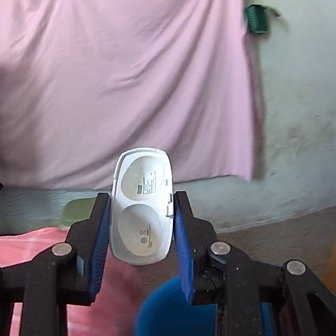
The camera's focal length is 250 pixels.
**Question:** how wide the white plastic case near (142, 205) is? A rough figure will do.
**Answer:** 3 cm

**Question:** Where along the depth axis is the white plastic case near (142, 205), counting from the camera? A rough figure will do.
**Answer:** 10 cm

